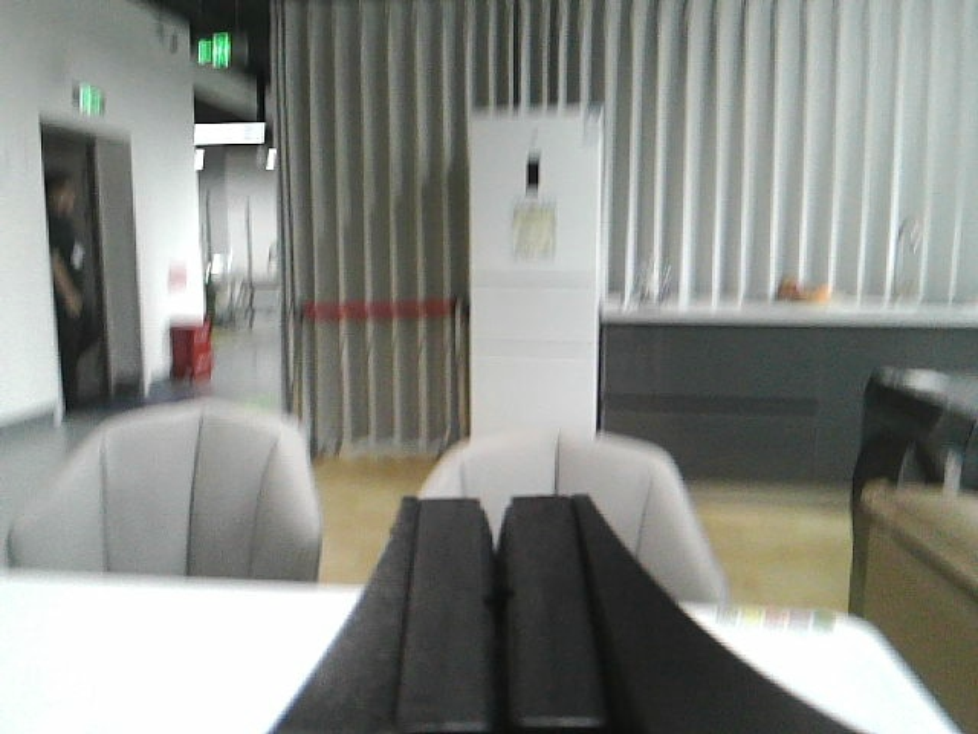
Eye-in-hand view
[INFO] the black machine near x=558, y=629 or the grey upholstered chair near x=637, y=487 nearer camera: black machine
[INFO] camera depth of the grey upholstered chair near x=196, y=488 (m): 1.28
